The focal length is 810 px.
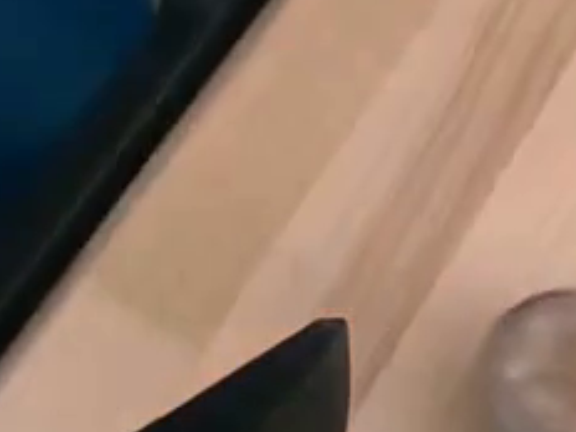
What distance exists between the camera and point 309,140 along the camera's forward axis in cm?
25.0

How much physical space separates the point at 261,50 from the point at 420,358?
4.35 inches

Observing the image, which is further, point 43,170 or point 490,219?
point 43,170

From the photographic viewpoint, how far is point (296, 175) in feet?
0.81

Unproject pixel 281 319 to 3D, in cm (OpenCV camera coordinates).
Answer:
(-0.1, 2.9, 23.4)

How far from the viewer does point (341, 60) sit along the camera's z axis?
25.6cm

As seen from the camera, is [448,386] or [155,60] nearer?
[448,386]

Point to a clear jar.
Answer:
[567, 376]

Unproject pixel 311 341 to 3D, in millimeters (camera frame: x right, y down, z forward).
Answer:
(3, 15, 97)

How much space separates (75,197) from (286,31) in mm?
82

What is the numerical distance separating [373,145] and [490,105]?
3.7cm

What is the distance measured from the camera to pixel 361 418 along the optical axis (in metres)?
0.22

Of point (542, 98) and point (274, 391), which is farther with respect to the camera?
point (542, 98)

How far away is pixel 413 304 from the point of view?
8.89 inches

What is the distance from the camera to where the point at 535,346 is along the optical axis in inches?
6.24

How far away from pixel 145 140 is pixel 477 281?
0.11 m

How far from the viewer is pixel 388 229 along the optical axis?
235 mm

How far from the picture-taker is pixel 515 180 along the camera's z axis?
230mm
